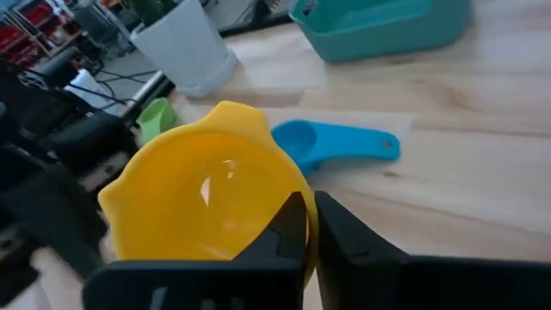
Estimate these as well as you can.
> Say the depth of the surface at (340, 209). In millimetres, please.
Approximately 86 millimetres.
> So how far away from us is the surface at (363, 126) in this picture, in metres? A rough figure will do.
0.29 metres, roughly.
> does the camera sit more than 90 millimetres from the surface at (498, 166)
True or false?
true
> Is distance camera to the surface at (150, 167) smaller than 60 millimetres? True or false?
false
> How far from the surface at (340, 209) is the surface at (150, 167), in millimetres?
Looks like 78 millimetres.
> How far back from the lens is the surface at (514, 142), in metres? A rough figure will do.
It's roughly 0.21 metres from the lens.
